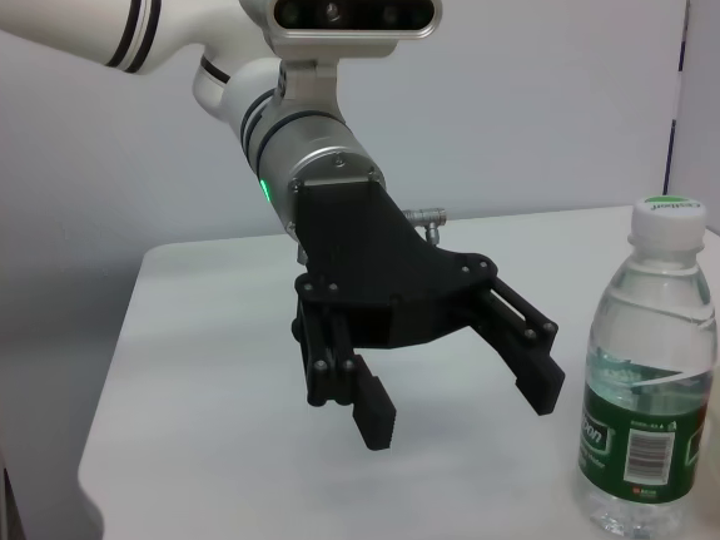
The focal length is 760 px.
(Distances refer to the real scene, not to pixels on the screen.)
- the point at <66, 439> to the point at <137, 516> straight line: 20.9 inches
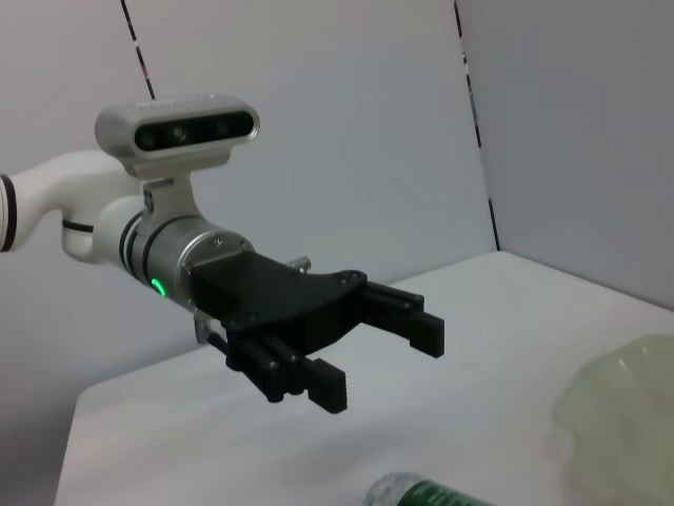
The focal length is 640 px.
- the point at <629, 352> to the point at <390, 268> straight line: 17.6 inches
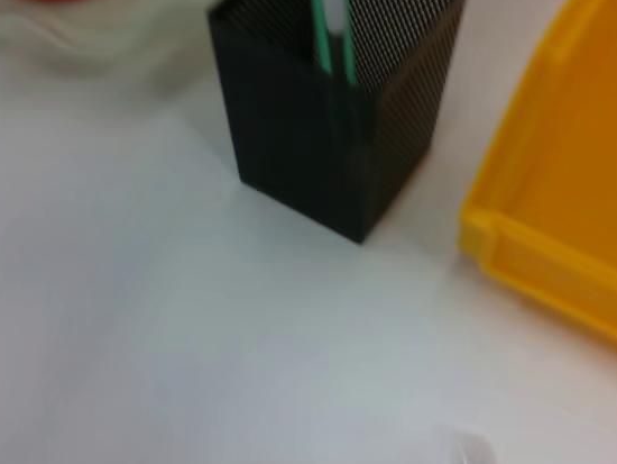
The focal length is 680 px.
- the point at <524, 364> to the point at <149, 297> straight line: 6.7 inches
